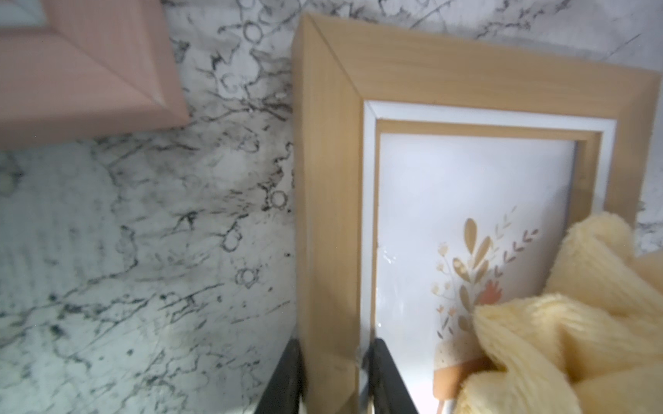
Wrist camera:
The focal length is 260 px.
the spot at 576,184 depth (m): 0.109
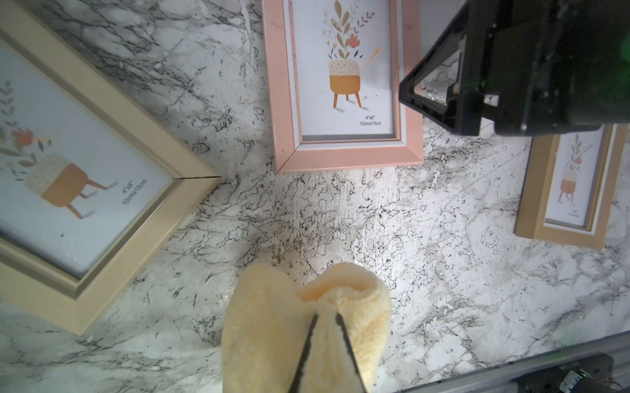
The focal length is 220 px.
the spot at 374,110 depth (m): 0.214
